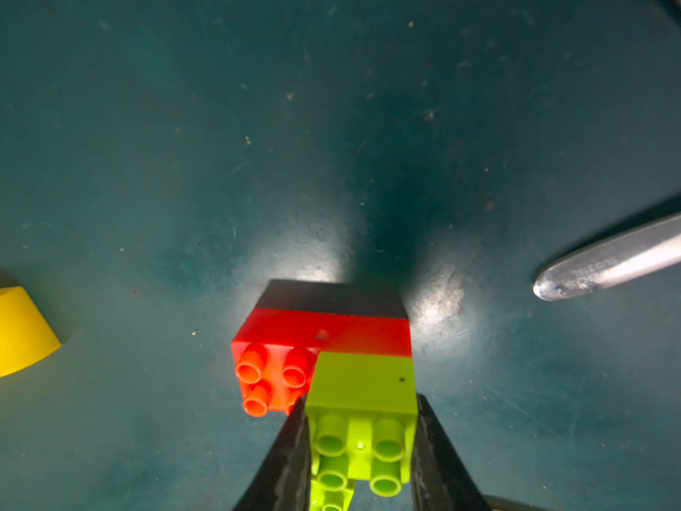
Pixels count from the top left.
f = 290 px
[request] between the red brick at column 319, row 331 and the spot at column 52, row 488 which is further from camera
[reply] the spot at column 52, row 488
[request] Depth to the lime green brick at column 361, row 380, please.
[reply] about 87 mm
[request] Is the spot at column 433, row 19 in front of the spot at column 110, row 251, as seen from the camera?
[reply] yes
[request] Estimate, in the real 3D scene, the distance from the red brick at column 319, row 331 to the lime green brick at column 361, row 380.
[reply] about 24 mm
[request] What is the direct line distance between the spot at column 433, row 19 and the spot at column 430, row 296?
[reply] about 78 mm
